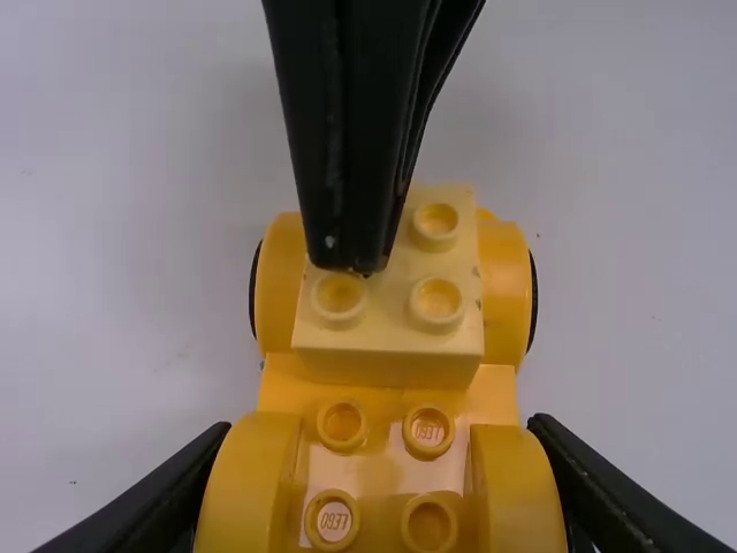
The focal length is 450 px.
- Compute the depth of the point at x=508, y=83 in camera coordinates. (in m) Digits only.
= 0.17
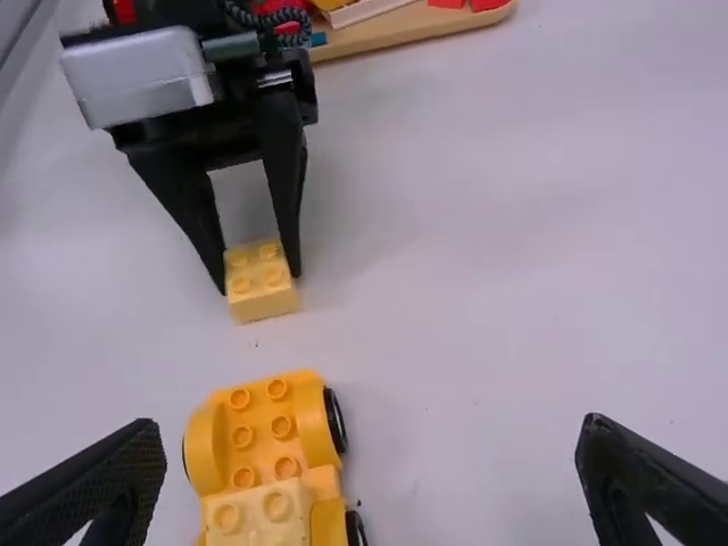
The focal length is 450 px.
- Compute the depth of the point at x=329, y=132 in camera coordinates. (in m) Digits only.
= 0.32
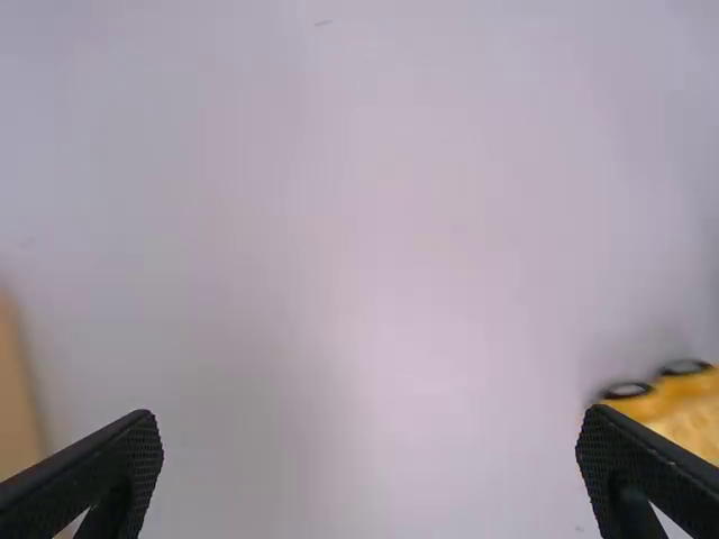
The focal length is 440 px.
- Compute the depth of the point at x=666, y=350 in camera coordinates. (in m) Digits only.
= 0.29
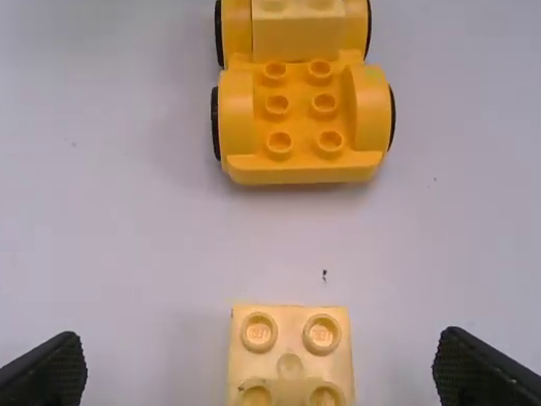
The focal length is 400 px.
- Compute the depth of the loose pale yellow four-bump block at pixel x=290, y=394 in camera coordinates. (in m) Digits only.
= 0.10
